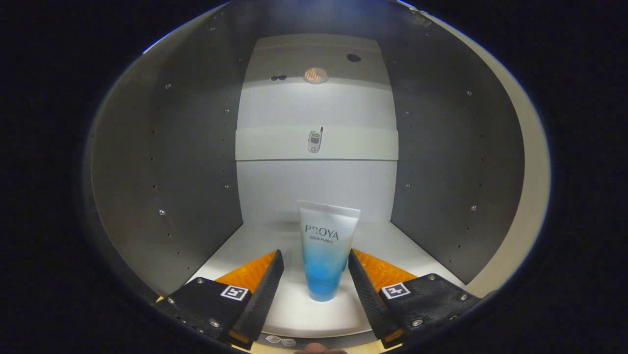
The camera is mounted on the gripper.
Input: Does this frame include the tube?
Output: Yes.
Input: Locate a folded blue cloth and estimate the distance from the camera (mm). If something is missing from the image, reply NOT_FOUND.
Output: NOT_FOUND
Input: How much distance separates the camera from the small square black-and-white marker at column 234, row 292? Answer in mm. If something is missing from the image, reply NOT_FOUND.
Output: Roughly 61mm.
